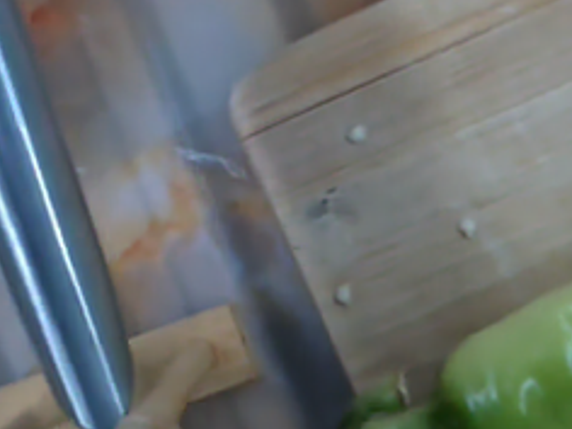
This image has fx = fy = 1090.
[INFO] camera range to the spot at pixel (544,134) (inches): 11
[INFO] the spot at pixel (226,119) depth (inches): 12
[INFO] depth reading for the spot at pixel (304,272) (inches): 11
